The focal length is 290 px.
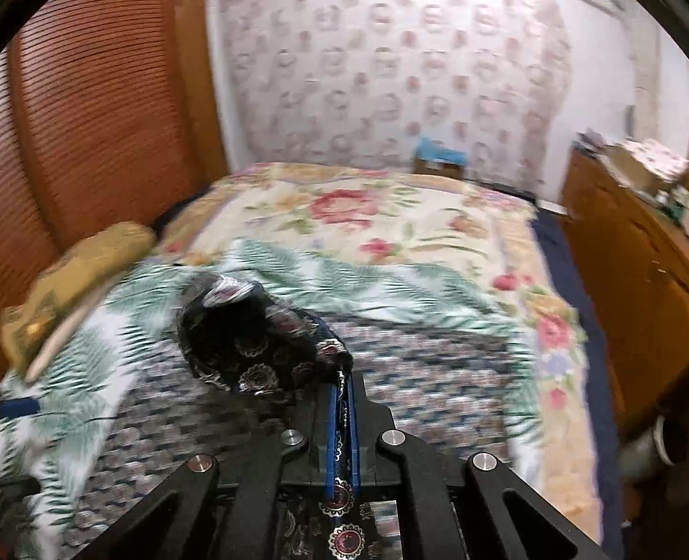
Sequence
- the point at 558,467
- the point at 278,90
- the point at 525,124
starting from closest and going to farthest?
the point at 558,467 < the point at 525,124 < the point at 278,90

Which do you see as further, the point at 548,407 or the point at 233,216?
the point at 233,216

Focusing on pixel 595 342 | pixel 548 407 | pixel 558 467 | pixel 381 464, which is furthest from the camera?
pixel 595 342

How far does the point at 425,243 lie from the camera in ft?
2.73

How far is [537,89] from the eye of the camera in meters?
1.23

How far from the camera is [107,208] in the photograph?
2.485 feet

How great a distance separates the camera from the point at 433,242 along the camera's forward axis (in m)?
0.83

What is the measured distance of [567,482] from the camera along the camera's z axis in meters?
0.32

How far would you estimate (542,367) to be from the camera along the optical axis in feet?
1.68

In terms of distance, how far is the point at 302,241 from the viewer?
32.93 inches

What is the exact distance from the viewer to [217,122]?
178.5 centimetres

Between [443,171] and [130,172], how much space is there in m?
1.52

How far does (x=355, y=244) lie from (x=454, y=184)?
2.120ft

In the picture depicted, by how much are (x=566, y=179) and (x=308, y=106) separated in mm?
1742

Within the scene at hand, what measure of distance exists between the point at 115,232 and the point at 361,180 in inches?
38.85

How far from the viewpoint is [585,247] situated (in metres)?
1.27

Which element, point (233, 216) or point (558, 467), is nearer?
point (558, 467)

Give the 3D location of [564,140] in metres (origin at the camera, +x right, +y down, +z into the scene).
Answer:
(1.367, -0.914, 1.367)

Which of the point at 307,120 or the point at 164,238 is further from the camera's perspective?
the point at 307,120

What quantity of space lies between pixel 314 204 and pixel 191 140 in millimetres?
665

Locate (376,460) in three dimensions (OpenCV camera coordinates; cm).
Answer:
(0.9, 4.8, 7.0)

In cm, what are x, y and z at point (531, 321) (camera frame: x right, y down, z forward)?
(43.6, 8.6, 60.2)

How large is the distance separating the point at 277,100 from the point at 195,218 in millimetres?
1314
